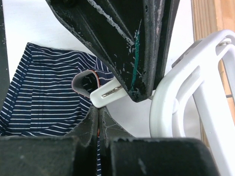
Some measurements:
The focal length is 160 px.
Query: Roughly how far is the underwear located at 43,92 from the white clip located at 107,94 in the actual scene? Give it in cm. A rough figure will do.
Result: 15
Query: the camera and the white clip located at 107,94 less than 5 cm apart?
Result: No.
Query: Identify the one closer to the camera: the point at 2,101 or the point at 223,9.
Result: point at 2,101
